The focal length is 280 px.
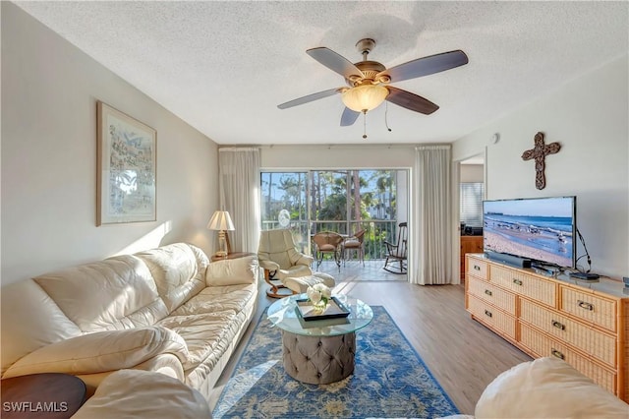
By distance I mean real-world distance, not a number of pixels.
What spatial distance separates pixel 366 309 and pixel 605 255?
196 centimetres

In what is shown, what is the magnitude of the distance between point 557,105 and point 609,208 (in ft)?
3.46

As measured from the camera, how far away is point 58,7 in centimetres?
155

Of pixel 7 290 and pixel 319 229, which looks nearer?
pixel 7 290

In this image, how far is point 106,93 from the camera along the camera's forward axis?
2.22 m

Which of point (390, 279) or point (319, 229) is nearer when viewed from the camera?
point (390, 279)

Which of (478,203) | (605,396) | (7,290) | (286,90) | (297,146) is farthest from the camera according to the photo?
(478,203)

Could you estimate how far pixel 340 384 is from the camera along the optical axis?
207 centimetres

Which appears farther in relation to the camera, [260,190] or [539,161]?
[260,190]

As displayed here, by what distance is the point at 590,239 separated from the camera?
2326 mm

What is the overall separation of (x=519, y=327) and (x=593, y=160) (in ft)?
5.15

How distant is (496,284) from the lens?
2877 millimetres

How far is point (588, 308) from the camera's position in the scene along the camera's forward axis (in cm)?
195

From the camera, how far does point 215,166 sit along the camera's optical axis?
4695 mm

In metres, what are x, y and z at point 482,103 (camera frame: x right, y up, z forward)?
(1.80, 1.13, 2.98)

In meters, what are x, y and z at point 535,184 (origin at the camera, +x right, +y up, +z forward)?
(2.28, 0.26, 2.87)

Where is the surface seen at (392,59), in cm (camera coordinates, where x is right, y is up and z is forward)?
(58, 112, 207)

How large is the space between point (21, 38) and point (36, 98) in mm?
319

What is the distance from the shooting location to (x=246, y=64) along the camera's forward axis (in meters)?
2.11

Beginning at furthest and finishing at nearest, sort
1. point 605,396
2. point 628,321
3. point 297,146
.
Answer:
point 297,146, point 628,321, point 605,396

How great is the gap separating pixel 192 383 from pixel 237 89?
2.32 meters

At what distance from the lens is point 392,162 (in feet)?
15.8

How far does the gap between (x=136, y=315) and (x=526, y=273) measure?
10.6ft
